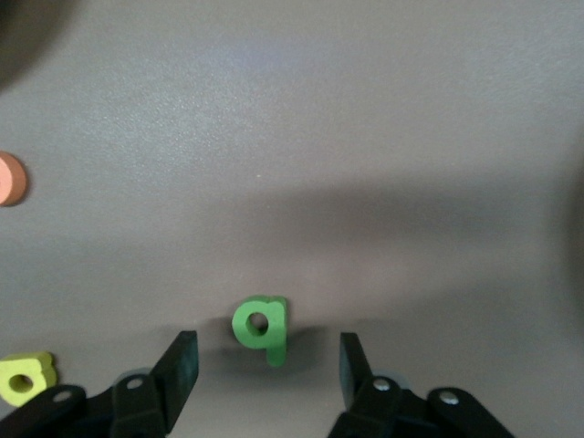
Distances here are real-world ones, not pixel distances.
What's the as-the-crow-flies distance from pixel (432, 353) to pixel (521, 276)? 5.5 centimeters
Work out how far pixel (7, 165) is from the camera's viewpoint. 15.3 centimeters
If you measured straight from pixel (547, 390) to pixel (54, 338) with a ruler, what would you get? 24.4 centimeters
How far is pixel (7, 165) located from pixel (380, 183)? 16.4 centimeters
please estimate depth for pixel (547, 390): 17.1 centimeters
